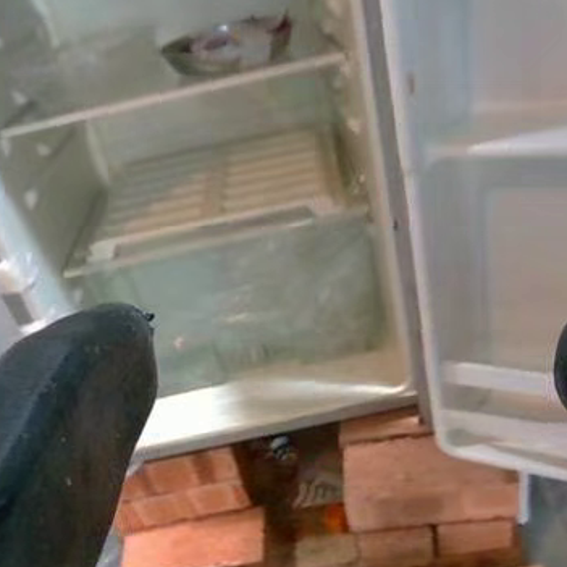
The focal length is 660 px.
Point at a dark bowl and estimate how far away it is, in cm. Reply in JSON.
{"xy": [223, 42], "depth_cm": 69.5}
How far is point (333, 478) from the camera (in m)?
1.010
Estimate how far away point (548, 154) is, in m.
0.476
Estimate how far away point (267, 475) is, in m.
1.022
